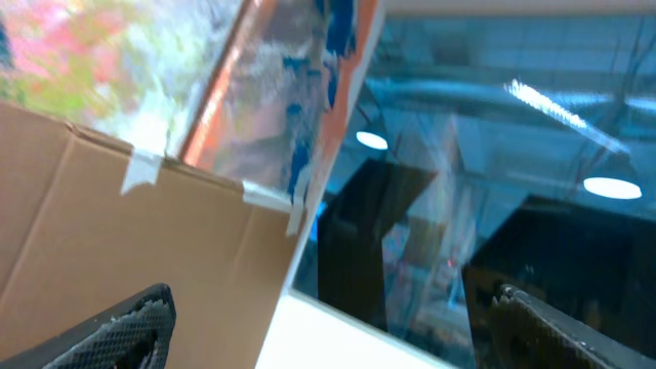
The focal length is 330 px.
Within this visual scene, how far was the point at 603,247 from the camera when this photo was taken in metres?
0.652

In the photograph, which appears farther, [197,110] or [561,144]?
[561,144]

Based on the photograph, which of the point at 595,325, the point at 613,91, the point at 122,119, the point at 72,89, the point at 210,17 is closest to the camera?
the point at 72,89

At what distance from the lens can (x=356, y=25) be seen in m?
0.911

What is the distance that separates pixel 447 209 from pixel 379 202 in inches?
6.68

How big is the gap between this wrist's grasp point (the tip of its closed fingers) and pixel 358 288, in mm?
798

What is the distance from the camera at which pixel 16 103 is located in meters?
0.384

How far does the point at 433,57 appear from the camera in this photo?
0.882 m

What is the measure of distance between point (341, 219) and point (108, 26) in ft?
2.133

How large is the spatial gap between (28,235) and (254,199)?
387 mm

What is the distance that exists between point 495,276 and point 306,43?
0.673 m

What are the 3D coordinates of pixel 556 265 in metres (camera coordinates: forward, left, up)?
(0.681, -0.465, -0.167)

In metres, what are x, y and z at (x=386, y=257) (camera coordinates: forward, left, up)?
(0.837, -0.141, -0.183)

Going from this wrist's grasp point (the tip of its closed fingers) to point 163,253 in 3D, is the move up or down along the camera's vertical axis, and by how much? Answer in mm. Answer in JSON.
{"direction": "down", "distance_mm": 85}

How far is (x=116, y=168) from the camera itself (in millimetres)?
479

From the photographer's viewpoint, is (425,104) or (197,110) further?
(425,104)

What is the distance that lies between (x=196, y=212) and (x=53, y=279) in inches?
8.80

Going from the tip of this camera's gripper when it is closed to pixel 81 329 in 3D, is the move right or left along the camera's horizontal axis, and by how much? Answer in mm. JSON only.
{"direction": "left", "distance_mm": 50}

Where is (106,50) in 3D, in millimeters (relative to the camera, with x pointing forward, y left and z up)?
(448, 306, 183)

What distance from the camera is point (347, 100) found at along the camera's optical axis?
37.79 inches

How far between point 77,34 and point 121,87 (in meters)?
0.078

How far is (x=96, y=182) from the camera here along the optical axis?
0.463 metres

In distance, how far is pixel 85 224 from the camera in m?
0.462

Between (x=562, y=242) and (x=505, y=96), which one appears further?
(x=505, y=96)

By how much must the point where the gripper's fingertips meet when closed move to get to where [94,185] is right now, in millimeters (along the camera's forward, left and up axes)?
(366, 329, 34)

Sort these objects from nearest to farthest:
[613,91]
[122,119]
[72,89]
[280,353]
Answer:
[72,89] < [122,119] < [613,91] < [280,353]

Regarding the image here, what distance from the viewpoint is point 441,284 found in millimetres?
771
